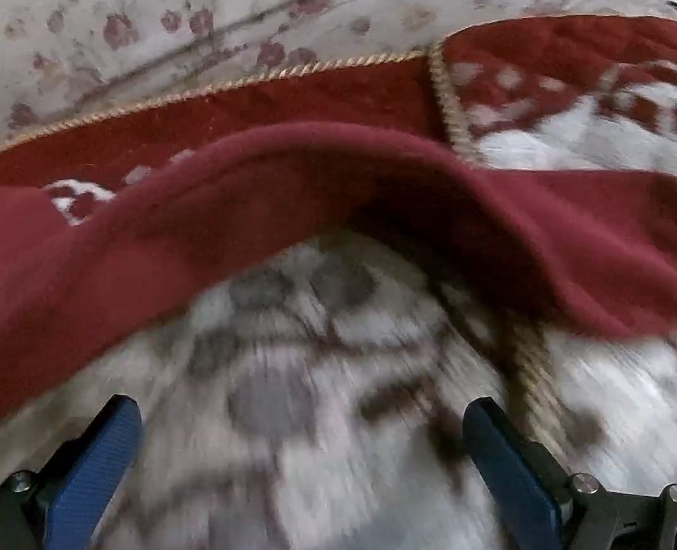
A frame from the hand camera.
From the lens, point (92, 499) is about 6.7 centimeters away.
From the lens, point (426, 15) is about 24.5 centimeters away.
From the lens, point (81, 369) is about 12.1 centimeters away.
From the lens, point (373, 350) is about 13.3 centimeters away.
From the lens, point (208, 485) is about 9.8 centimeters away.
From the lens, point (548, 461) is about 7.5 centimeters away.
